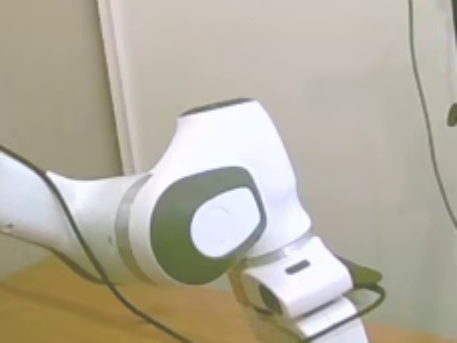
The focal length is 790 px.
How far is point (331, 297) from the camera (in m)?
0.63
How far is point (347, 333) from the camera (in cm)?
62.7
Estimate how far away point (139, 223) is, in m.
0.60
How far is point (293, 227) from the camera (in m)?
0.67
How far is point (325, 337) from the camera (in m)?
0.62
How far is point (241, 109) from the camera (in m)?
0.65
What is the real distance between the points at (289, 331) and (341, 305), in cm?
7.8
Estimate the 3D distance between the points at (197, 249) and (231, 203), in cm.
4.6
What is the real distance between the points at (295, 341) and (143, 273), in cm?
16.0
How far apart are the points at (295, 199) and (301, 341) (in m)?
0.12
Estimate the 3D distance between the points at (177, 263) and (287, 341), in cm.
17.7
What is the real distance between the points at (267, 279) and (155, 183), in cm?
12.9
